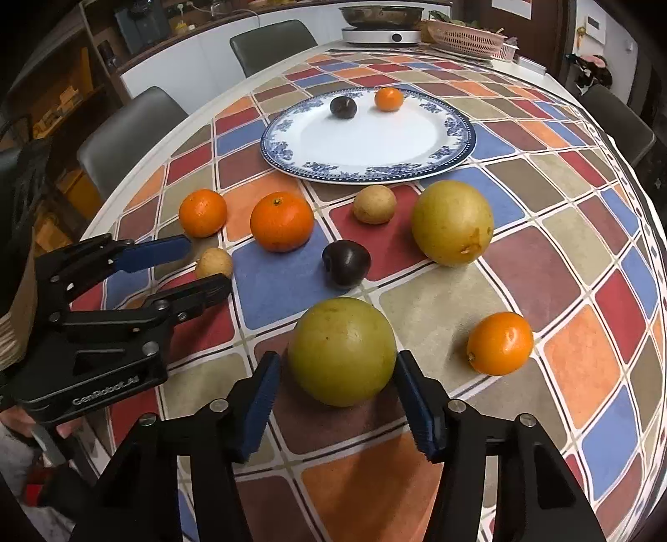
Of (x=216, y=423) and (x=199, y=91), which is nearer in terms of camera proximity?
(x=216, y=423)

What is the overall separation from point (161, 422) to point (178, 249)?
0.428ft

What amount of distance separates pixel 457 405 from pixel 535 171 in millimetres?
247

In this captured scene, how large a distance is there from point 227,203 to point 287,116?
0.14 metres

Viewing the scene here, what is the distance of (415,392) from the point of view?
0.08m

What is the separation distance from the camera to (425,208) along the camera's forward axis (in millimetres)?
126

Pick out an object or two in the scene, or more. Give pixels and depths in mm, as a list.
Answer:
- green fruit [342, 351]: 90 mm

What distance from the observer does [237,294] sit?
0.517 ft

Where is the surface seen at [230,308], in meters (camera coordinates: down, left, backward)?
(0.013, 0.068, -0.154)

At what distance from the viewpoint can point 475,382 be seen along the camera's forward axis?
0.11 m

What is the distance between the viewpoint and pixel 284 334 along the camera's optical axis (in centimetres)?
14.1

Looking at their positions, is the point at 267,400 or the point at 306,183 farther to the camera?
the point at 306,183

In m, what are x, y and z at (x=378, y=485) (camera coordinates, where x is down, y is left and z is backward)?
(0.097, -0.020, -0.098)

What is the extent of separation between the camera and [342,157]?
0.20 metres

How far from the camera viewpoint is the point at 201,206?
0.16 metres

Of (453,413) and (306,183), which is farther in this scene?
(306,183)

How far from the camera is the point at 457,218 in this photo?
11.4cm

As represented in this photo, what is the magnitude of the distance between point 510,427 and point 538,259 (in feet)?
0.43
